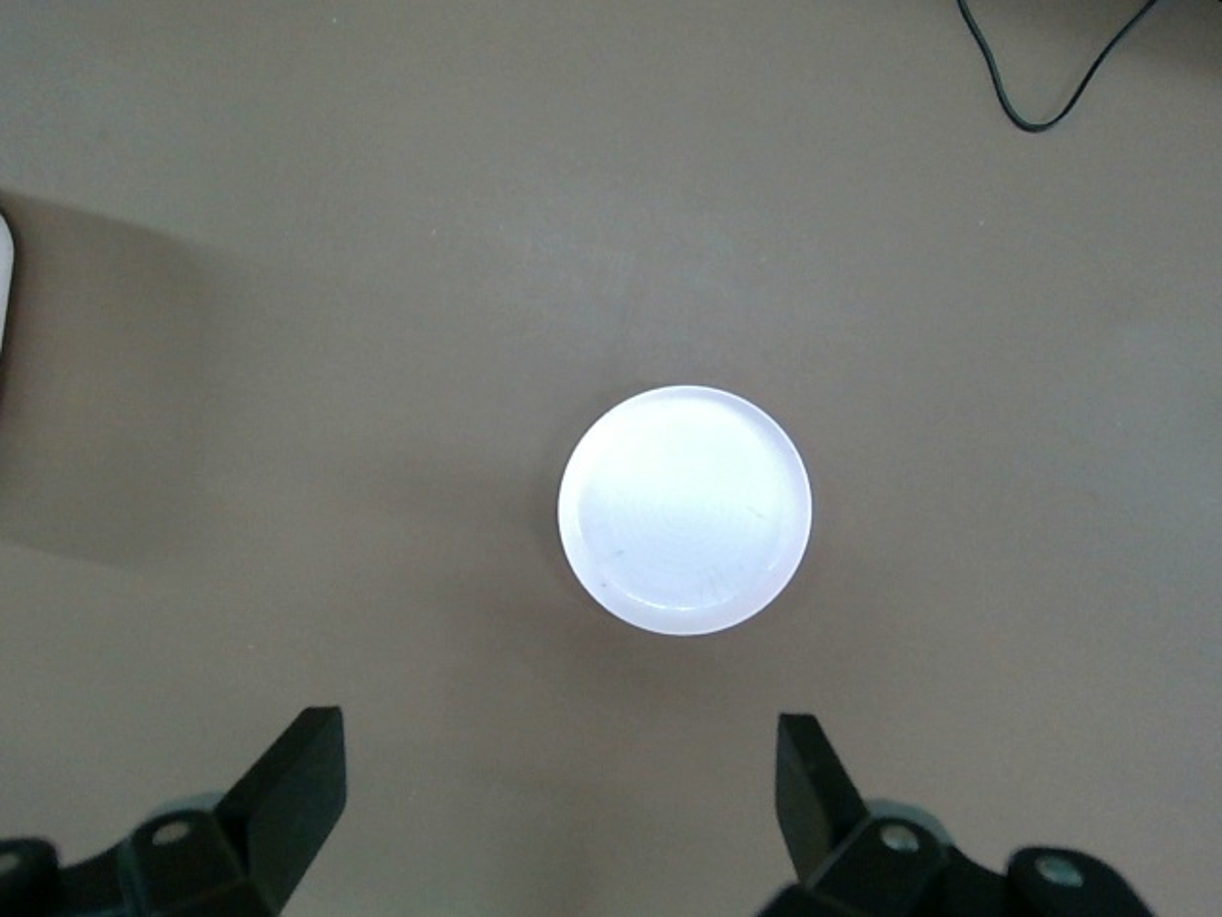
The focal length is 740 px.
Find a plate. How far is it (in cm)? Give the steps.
Pixel: (684, 511)
Edges: (596, 598), (774, 420)
Apparent span = √((774 - 596)² + (598 - 420)²) = 252 px
True span ≈ 18.8 cm
Distance from the camera = focal length · true span / apparent span = 740 · 18.8 / 252 = 55.2 cm
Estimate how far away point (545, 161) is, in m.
0.532
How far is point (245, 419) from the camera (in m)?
0.556
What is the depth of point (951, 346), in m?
0.543
